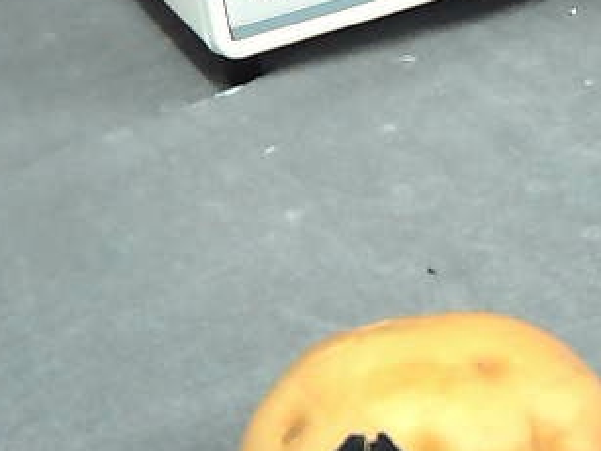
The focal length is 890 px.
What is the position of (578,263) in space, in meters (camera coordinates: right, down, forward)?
(0.100, 0.014, 0.314)

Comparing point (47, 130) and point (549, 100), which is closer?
point (549, 100)

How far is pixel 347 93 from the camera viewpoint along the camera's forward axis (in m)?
0.44

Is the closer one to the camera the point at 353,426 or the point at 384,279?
the point at 353,426

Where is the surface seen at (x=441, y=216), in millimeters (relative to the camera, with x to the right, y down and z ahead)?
(55, -4, 348)

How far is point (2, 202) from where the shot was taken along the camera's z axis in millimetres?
394

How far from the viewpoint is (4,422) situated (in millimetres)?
288

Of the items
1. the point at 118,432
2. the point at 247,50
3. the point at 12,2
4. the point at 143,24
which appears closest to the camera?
the point at 118,432

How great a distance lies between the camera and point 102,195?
1.276ft

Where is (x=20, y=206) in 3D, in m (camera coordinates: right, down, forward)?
(-0.118, -0.007, 0.389)

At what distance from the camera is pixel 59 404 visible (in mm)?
291

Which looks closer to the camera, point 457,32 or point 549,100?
point 549,100

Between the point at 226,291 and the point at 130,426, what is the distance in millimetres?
67

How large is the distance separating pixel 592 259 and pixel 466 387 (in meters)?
0.14

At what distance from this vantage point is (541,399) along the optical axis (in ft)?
0.64

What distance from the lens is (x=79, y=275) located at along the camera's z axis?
0.34m

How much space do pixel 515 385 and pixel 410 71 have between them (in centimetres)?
27.7

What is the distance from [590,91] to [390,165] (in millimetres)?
108

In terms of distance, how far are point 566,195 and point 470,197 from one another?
38 mm

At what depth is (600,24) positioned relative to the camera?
0.47 metres

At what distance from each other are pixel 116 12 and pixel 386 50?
0.18 m

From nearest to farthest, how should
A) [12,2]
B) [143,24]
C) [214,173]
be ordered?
[214,173] < [143,24] < [12,2]

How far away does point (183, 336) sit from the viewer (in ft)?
1.02
